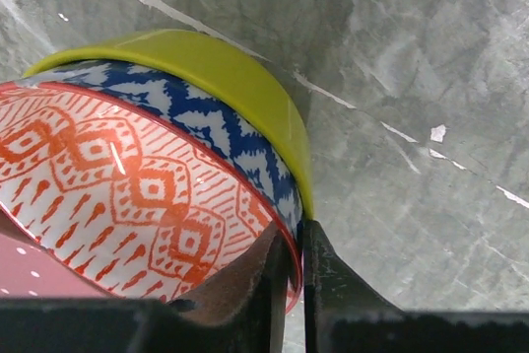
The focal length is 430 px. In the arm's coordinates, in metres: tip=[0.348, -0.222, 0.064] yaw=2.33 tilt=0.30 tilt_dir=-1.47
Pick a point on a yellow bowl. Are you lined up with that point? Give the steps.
Yellow bowl: pixel (183, 52)
Spot straight below the gripper: (329, 140)
Offset right in the picture: about -0.035 m
Offset up in the picture: about 0.057 m
Picture right, in the arm's axes = (cos(yaw), sin(yaw)) = (cos(2.33), sin(2.33)) = (-0.688, 0.725)
Picture up, in the arm's axes = (-sin(yaw), cos(yaw)) = (-0.725, -0.688)
Move = offset right * picture right + offset up * picture up = -0.035 * (-0.688, 0.725) + 0.057 * (-0.725, -0.688) = (-0.017, -0.065) m
Goal = tip + move = (0.348, -0.222) + (-0.017, -0.065) = (0.331, -0.287) m
Length of the move = sqrt((-0.017)^2 + (-0.065)^2) = 0.067 m
Lined up (within 0.02 m)? 0.067 >= 0.02, so no
